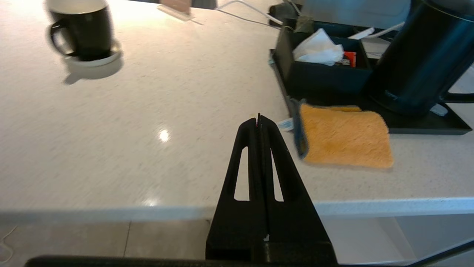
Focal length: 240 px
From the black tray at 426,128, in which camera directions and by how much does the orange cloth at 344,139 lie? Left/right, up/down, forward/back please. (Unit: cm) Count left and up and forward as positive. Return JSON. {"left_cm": 18.2, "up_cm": -1.9, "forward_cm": -6.6}
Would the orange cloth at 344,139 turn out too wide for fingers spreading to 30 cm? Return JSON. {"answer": false}
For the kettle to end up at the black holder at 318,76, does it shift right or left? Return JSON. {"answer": "left"}
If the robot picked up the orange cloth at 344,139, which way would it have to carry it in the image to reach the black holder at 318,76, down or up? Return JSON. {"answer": "up"}
